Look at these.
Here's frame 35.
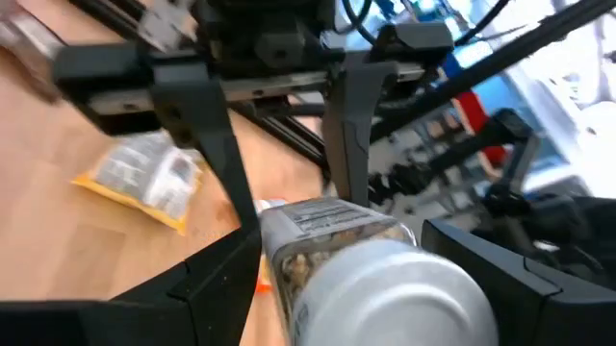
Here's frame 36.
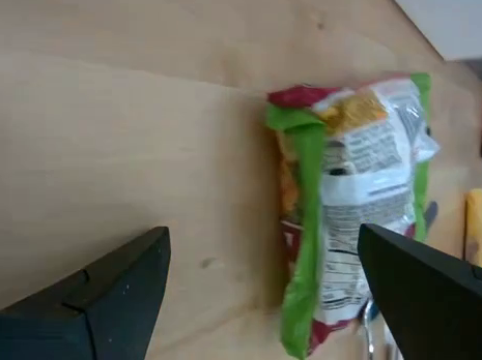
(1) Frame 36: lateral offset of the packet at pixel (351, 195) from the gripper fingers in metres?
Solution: right: 0.034
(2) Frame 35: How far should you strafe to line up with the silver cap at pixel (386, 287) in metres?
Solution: right: 0.004
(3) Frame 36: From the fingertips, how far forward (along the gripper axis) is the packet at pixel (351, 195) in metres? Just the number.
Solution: 0.017
